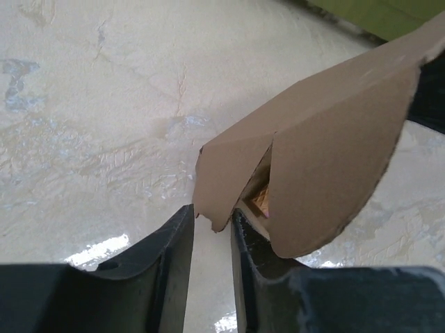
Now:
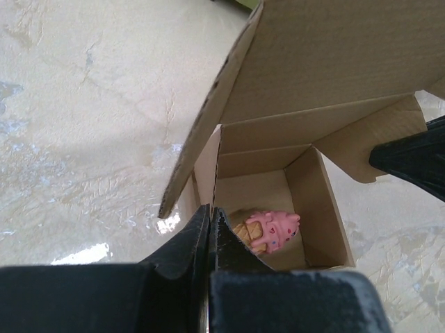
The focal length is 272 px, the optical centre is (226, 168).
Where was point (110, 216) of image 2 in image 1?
[126, 186]
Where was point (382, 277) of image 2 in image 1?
[402, 248]
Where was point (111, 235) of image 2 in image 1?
[128, 205]
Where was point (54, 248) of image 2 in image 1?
[74, 217]
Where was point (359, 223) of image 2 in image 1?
[378, 194]
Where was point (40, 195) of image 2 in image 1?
[59, 167]
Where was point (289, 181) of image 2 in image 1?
hidden
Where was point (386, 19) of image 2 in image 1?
moved
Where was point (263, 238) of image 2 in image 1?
hidden
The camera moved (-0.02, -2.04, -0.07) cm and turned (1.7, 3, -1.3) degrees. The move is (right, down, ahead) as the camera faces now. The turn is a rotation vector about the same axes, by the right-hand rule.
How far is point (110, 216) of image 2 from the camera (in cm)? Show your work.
In image 1: (126, 186)
Lens distortion: small
With the camera's turn undone = (126, 186) rotated by (-1.7, -3, 1.3) degrees = (109, 192)
Parallax in y = 192 − 216 = -24 px
Pixels from centre = 192 − 168 = 24 px
Depth = (focal length × move down − pixels from centre × move ahead) / parallax = (272 × (-2.04) − 24 × (-0.07)) / (-24) = (-554.88 − (-1.68)) / (-24) = -553.2 / (-24) = 23.1 cm
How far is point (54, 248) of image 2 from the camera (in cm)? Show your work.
In image 1: (74, 217)
Lens distortion: small
With the camera's turn undone = (74, 217) rotated by (-1.7, -3, 1.3) degrees = (53, 223)
Parallax in y = 223 − 248 = -25 px
Pixels from centre = 223 − 168 = 55 px
Depth = (focal length × move down − pixels from centre × move ahead) / parallax = (272 × (-2.04) − 55 × (-0.07)) / (-25) = (-554.88 − (-3.85)) / (-25) = -551.03 / (-25) = 22.0 cm
